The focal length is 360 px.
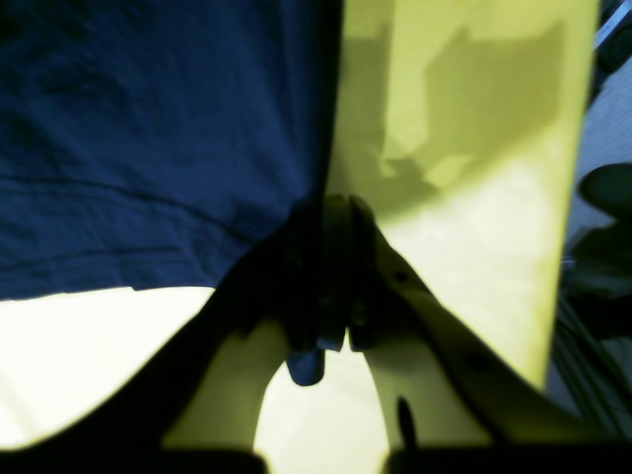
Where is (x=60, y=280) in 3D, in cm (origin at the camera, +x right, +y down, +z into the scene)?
(-15.4, 2.6, 21.8)

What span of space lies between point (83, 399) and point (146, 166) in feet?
0.764

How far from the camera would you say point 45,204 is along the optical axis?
18.6 cm

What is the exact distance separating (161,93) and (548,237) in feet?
0.592

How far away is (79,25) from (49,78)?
29mm

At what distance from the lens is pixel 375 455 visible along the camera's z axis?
0.260 metres

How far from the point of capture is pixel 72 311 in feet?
0.789

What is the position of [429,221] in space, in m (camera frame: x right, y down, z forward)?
(0.053, -0.007, 0.165)

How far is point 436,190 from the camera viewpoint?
6.21 inches

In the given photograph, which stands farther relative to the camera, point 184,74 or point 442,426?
point 184,74

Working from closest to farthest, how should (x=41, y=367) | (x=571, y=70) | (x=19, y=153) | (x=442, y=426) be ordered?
(x=442, y=426)
(x=571, y=70)
(x=19, y=153)
(x=41, y=367)

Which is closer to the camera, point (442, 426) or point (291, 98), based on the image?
point (442, 426)

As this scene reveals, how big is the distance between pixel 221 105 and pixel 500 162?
0.386 ft

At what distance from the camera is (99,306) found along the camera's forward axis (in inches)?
9.18

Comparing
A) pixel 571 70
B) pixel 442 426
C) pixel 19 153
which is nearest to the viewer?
pixel 442 426

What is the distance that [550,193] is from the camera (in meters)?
0.150

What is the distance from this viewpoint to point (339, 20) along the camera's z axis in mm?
132

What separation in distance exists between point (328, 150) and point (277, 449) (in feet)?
0.794

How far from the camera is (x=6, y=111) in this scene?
167 millimetres

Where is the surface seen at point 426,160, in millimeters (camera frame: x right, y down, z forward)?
(47, -32, 152)

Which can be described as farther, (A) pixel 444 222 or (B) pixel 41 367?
(B) pixel 41 367

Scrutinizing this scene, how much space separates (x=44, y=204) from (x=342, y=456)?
257 mm

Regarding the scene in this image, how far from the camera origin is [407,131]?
0.486 ft
